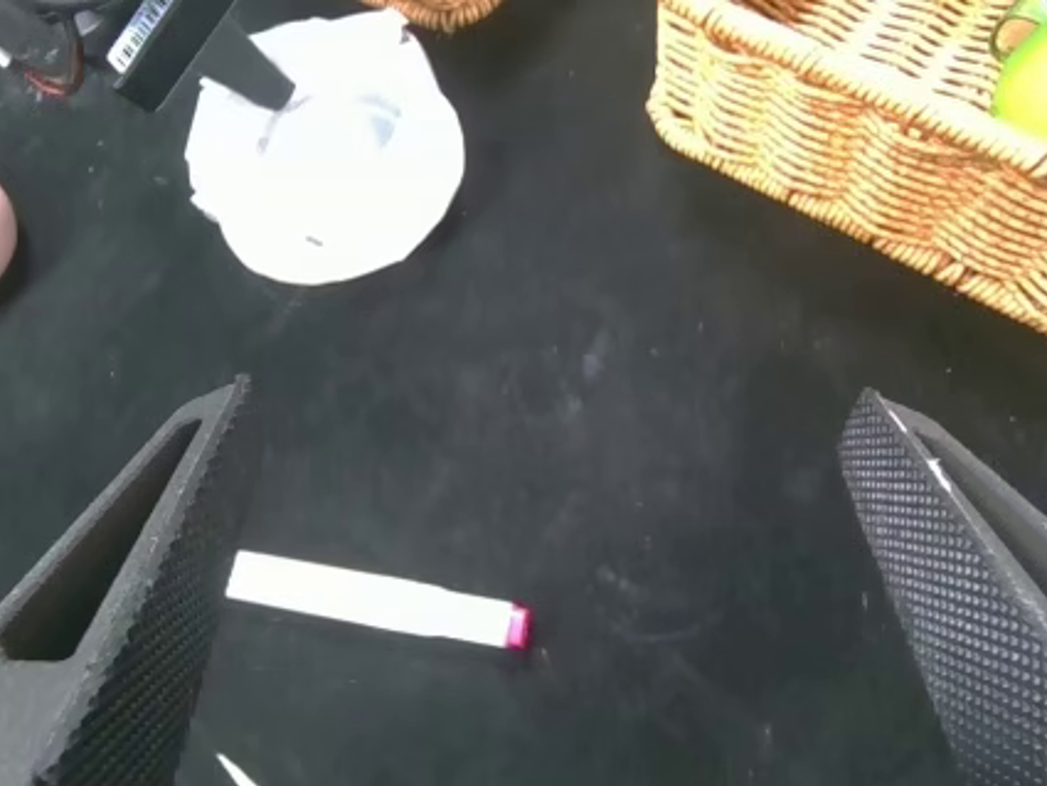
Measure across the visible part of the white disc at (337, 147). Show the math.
Real size ≈ 10.5 cm
Edge pixels: (188, 174), (460, 126)
Size in the image = √((460 − 188)² + (174 − 126)²) = 276 px
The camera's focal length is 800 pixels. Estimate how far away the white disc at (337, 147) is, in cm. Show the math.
Depth = focal length × real size ÷ size in the image = 800 × 10.5 ÷ 276 = 30.4 cm
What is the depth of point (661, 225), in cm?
29.0
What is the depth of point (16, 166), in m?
0.36
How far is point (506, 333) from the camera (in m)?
0.29
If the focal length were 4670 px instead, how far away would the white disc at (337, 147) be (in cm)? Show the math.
Depth = focal length × real size ÷ size in the image = 4670 × 10.5 ÷ 276 = 177.7 cm
